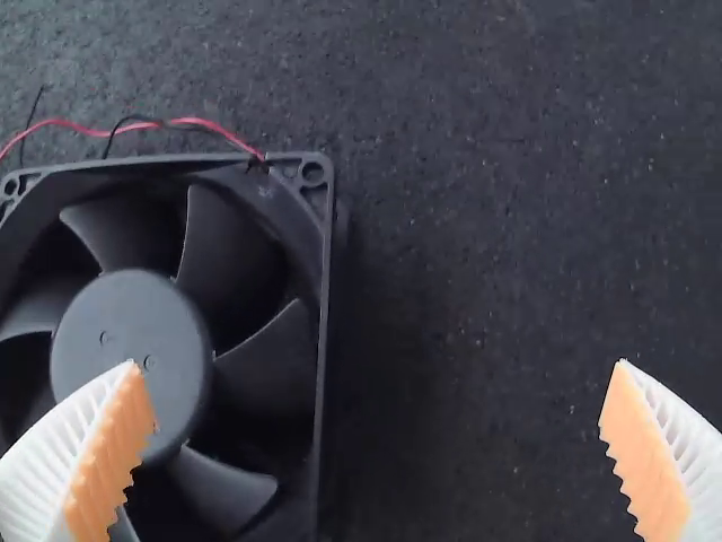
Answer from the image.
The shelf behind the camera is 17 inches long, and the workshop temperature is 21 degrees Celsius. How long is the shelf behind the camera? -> The shelf is 17 inches long.
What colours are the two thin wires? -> Red and black
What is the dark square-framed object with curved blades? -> It is a cooling fan, like those used in computers or electronics.
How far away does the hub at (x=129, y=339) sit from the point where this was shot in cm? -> approximately 13.1 centimetres
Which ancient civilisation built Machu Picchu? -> The Inca
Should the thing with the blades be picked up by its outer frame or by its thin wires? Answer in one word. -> Frame
